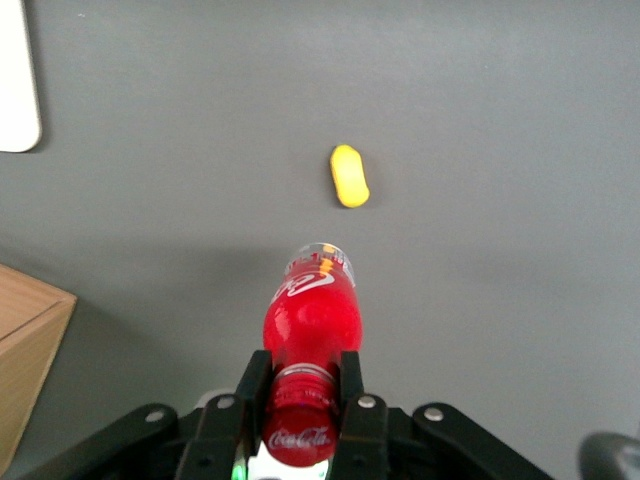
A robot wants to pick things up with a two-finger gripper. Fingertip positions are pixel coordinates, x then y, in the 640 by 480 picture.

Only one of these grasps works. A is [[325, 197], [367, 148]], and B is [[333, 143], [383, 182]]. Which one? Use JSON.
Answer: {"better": "A", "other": "slips"}

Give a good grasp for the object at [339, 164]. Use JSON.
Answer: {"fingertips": [[326, 180], [367, 169]]}

